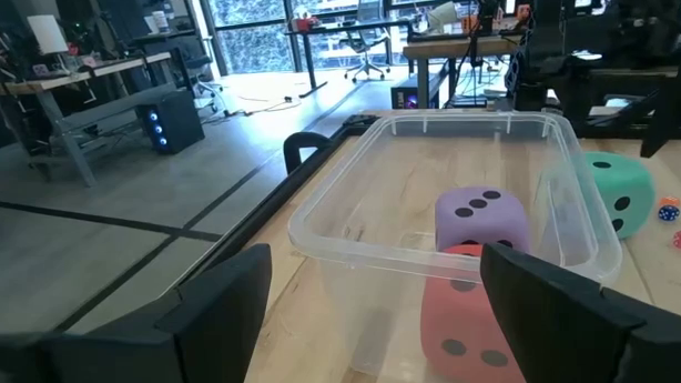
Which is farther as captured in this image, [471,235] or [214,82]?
[214,82]

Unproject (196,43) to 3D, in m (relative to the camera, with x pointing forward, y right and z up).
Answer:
(4.615, -1.829, 1.880)

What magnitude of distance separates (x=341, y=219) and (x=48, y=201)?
3.543 meters

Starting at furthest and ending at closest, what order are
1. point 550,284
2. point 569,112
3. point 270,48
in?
1. point 270,48
2. point 569,112
3. point 550,284

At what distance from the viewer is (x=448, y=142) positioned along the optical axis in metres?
0.401

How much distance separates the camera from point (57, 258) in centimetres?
214.5

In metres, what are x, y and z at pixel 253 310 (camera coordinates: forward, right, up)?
(0.090, -0.022, -0.030)

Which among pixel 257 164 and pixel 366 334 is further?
pixel 257 164

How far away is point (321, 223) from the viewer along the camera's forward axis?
0.262 m

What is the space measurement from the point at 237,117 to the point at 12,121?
2.069 meters

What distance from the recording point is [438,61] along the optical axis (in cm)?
269.9

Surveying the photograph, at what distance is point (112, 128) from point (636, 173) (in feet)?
14.493

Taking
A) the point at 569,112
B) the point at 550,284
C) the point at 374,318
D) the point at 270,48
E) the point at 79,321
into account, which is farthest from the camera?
the point at 270,48

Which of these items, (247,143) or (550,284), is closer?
(550,284)

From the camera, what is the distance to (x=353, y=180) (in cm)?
31.7

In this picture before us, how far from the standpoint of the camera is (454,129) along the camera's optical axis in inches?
15.30

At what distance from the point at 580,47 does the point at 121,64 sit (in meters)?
3.702

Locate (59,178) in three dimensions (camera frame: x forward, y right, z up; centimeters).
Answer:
(336.4, -261.5, 12.3)

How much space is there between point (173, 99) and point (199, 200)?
143.5cm

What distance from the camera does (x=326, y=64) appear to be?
5.181 metres

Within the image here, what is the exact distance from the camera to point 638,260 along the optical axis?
0.362 metres

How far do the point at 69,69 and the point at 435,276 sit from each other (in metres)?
3.747

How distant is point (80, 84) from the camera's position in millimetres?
3214
